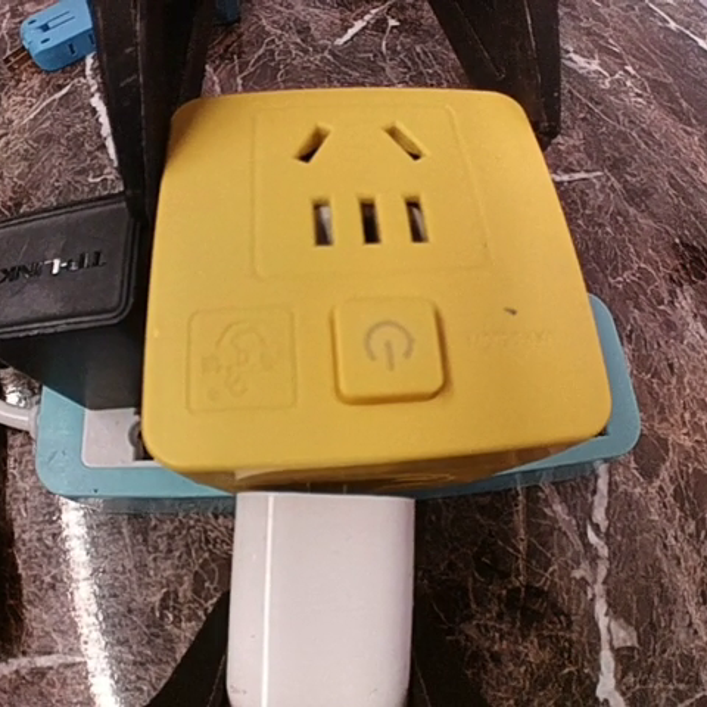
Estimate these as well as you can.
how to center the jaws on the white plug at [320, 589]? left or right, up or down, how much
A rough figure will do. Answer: 0.00m to the right, then 0.03m up
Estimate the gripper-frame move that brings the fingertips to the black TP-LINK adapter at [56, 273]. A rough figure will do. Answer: 0.04m to the left, then 0.07m up, then 0.01m forward
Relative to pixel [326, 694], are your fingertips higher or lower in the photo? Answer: higher
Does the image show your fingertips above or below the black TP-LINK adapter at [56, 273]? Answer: below
